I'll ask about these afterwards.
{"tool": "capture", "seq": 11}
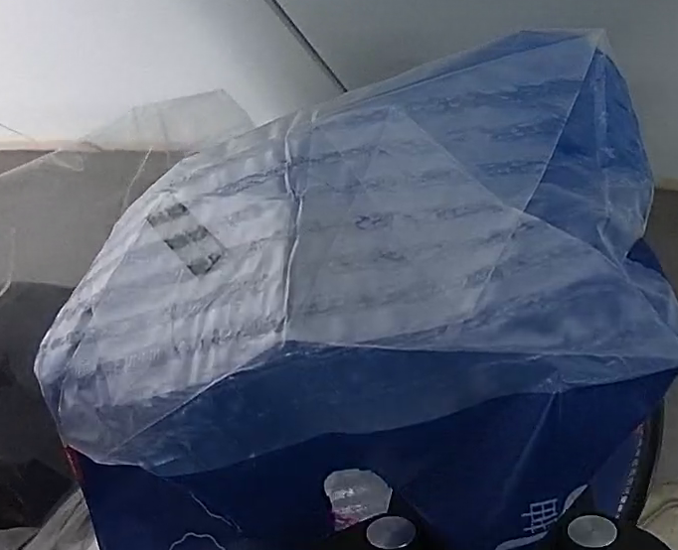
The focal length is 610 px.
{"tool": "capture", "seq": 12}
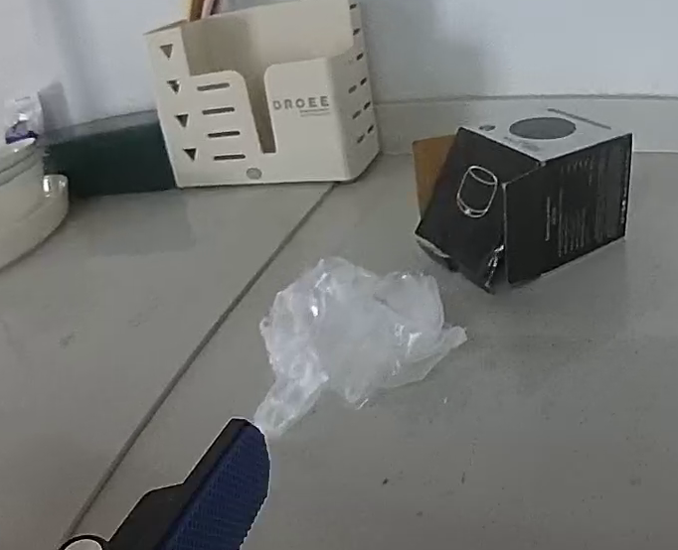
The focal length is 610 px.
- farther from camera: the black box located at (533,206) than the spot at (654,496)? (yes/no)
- yes
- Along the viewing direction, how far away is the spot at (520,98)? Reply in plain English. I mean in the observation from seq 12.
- It's about 479 millimetres away.
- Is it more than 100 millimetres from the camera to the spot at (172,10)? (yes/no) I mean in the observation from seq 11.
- yes
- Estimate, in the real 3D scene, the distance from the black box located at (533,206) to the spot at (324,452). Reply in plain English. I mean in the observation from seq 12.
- Just about 164 millimetres.
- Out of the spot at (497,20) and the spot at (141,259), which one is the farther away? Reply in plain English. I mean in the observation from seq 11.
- Probably the spot at (497,20).
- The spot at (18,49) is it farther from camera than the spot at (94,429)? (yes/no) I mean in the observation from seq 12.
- yes
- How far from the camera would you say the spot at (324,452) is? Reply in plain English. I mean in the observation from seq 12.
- Looks like 251 millimetres.
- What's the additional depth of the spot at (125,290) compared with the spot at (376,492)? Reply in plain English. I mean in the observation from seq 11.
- Looks like 22 millimetres.
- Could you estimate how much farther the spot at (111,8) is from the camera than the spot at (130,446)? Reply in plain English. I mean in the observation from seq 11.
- Roughly 143 millimetres farther from the camera.
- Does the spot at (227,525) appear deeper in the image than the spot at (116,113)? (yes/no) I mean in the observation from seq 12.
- no
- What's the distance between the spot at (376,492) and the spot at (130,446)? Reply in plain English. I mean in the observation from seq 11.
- Approximately 43 millimetres.
